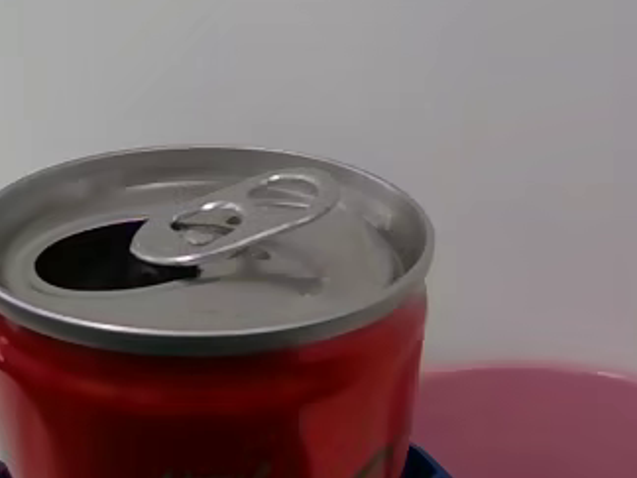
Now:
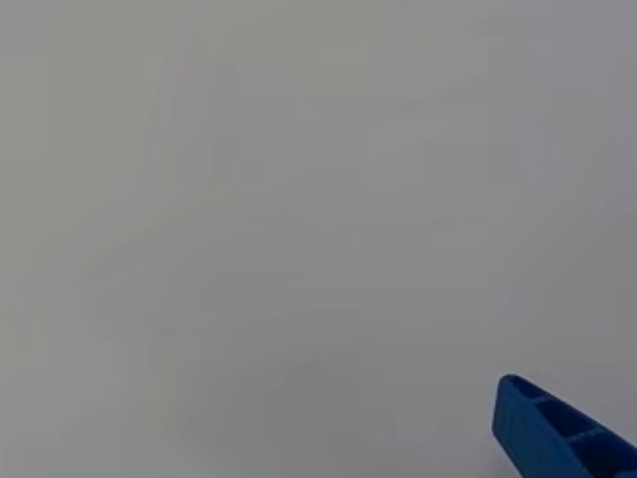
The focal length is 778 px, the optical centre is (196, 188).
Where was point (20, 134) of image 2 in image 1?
[26, 94]
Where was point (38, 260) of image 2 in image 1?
[49, 164]
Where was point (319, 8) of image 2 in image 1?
out of view
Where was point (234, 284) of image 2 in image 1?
[140, 127]
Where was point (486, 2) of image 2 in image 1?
out of view
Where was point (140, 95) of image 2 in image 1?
[75, 47]
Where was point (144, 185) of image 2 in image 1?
[88, 94]
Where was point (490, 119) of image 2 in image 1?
out of view
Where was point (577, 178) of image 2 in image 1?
[248, 8]
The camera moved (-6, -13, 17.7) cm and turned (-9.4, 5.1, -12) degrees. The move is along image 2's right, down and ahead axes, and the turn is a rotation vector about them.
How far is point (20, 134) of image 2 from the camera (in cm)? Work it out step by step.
In image 1: (26, 94)
Lens distortion: small
Without the rotation = (26, 94) rotated by (9.4, -5.1, 12) degrees = (-17, -86)
Disparity in y = -86 - 134 = -220 px
Pixels from centre = -86 - 188 = -274 px
Depth = (focal length · move down - pixels from centre · move ahead) / disparity = (778 · (-13) - (-274) · 17.7) / (-220) = (-10114 - (-4849.8)) / (-220) = -5264.2 / (-220) = 23.9 cm
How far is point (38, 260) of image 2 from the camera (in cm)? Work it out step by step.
In image 1: (49, 164)
Lens distortion: small
Without the rotation = (49, 164) rotated by (9.4, -5.1, 12) degrees = (-6, -6)
Disparity in y = -6 - 260 = -266 px
Pixels from centre = -6 - 188 = -194 px
Depth = (focal length · move down - pixels from centre · move ahead) / disparity = (778 · (-13) - (-194) · 17.7) / (-266) = (-10114 - (-3433.8)) / (-266) = -6680.2 / (-266) = 25.1 cm
